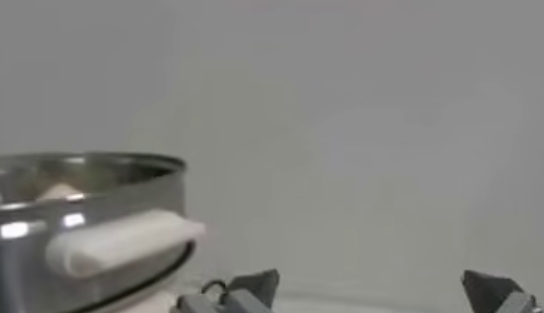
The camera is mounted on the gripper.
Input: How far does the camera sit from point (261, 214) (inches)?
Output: Roughly 27.0 inches
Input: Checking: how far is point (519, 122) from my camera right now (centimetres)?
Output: Roughly 53.2 centimetres
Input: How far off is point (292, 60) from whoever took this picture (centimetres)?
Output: Roughly 64.1 centimetres
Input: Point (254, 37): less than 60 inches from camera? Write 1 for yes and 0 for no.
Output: 1
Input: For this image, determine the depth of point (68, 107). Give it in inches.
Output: Roughly 31.5 inches
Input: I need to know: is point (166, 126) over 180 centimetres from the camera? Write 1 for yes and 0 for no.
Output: 0
